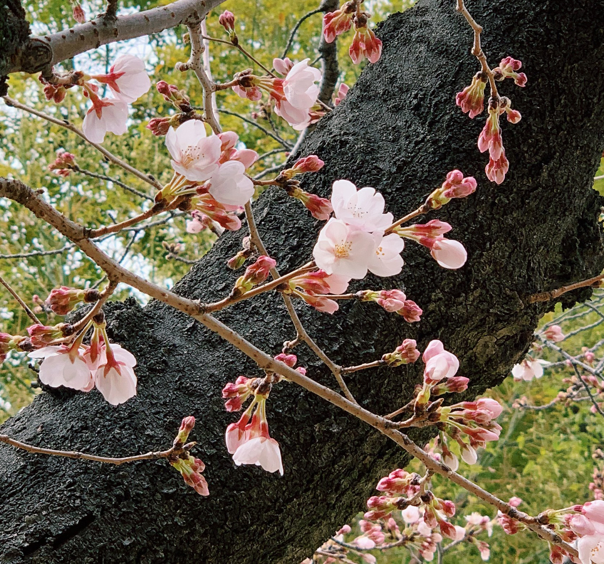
the blossom with visible stamens seen at [126, 78]_width (millimetres)	29
the cluster of flower buds seen at [494, 112] actual length (millimetres)	65
the cluster of flower buds seen at [494, 112] span across (millimetres)	35
